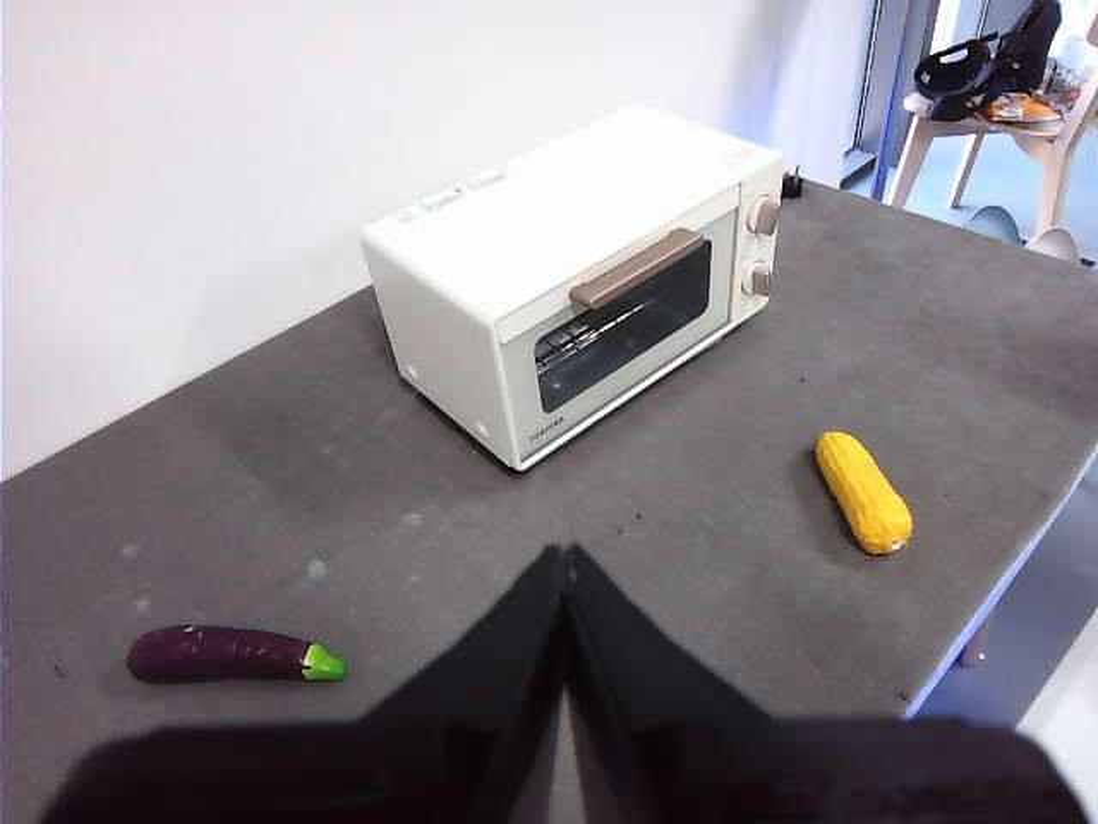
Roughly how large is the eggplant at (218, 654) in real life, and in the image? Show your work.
Actual span ≈ 15.4 cm
Endpoints: (129, 654), (328, 654)
Span in the image = 328 − 129 = 199 px
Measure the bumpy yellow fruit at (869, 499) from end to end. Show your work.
Actual span ≈ 12.1 cm
Endpoints: (834, 431), (896, 550)
Span in the image = √((896 − 834)² + (550 − 431)²) = 134 px
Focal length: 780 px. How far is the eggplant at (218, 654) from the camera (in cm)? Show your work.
Depth = focal length × actual span / span in the image = 780 × 15.4 / 199 = 60.4 cm
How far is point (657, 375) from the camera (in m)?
0.794
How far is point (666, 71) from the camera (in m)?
1.241
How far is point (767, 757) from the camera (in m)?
0.053
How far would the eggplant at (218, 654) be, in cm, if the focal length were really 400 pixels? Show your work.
Depth = focal length × actual span / span in the image = 400 × 15.4 / 199 = 31.0 cm
